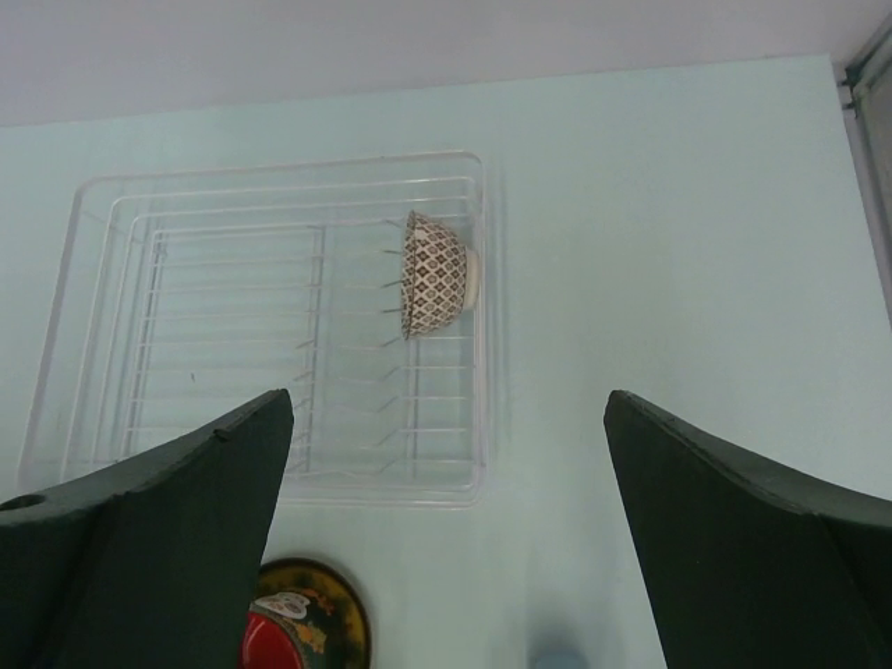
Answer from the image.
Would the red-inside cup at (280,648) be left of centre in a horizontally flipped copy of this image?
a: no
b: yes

a

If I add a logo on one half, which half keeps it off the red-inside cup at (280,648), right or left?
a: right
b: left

a

